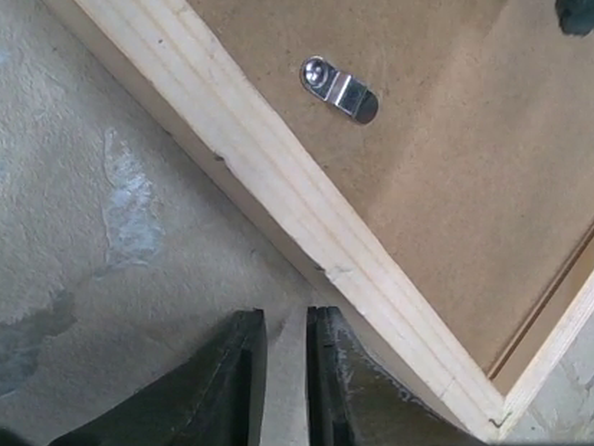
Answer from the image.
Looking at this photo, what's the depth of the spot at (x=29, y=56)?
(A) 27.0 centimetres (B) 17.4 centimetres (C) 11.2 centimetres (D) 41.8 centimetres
(C) 11.2 centimetres
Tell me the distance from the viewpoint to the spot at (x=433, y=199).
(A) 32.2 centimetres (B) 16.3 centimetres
(B) 16.3 centimetres
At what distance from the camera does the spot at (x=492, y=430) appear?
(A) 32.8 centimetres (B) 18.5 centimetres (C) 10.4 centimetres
(B) 18.5 centimetres
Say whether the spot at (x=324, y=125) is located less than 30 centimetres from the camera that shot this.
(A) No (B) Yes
(B) Yes
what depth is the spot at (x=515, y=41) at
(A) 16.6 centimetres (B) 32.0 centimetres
(A) 16.6 centimetres
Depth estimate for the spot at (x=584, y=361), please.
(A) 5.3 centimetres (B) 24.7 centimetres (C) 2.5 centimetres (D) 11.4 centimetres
(B) 24.7 centimetres
